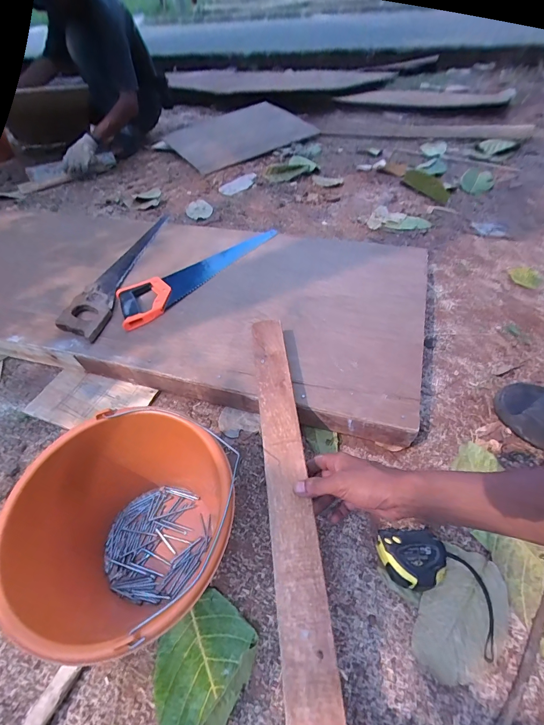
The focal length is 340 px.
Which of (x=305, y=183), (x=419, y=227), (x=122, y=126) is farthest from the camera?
(x=122, y=126)

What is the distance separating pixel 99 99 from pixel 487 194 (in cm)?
161.0

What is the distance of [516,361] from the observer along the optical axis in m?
0.686

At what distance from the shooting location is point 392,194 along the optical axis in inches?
48.83

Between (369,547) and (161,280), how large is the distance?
0.650m

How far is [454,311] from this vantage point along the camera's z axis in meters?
0.774

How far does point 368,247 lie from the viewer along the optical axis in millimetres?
834

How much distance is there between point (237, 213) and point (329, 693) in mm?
1187

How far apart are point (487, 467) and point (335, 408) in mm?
259

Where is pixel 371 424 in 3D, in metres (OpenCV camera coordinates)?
(0.158, 0.099, 0.545)

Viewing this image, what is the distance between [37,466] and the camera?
39.5cm

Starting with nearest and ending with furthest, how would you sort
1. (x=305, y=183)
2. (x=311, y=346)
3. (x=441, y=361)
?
(x=311, y=346)
(x=441, y=361)
(x=305, y=183)

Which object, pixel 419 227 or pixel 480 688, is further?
pixel 419 227

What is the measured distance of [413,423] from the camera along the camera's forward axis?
20.66 inches

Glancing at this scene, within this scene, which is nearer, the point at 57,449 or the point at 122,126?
the point at 57,449

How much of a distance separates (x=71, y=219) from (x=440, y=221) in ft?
3.661

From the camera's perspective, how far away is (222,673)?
0.393m

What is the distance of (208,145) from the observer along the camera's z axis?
154.9 cm

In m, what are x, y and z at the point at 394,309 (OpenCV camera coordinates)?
(0.244, -0.107, 0.687)

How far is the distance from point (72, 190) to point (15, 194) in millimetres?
209

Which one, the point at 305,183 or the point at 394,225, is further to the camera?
the point at 305,183

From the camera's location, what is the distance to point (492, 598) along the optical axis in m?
0.426

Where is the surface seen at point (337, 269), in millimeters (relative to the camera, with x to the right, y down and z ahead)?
(146, -207, 765)
